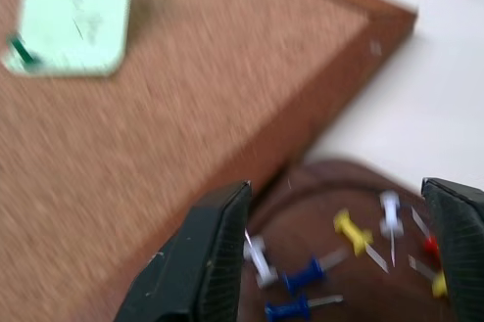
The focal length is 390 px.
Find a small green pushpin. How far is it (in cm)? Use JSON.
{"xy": [30, 60], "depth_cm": 17.4}
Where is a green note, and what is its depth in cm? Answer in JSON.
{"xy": [72, 30], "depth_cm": 18.5}
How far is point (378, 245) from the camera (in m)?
0.137
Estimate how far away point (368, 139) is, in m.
0.182
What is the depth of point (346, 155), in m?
0.175
